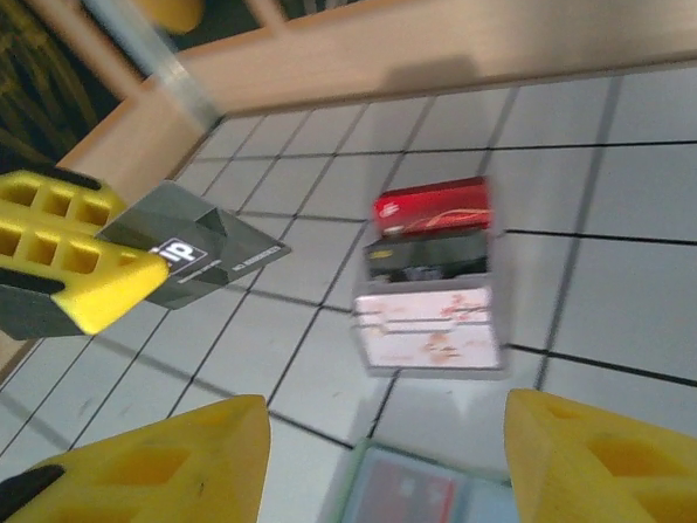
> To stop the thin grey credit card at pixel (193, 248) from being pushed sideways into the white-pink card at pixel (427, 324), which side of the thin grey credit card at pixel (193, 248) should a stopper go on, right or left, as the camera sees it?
Right
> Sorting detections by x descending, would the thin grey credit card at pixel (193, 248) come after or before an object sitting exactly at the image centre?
After
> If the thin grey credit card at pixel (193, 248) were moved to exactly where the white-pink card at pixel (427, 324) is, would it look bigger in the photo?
No
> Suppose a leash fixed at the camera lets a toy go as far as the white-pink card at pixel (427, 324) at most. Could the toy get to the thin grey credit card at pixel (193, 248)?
Yes
